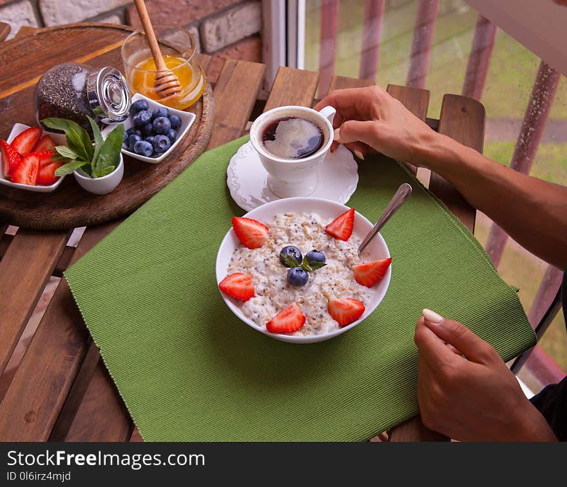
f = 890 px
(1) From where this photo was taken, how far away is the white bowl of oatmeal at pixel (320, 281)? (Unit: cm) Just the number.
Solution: 80.9
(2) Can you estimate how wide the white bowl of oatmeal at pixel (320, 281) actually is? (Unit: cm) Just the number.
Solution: 16.0
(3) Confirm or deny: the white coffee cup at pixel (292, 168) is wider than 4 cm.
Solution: yes
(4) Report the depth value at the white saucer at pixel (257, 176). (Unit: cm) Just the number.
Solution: 91.9
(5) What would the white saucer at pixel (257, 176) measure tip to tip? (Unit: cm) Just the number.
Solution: 13.4
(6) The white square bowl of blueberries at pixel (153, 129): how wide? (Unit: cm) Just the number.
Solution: 9.9
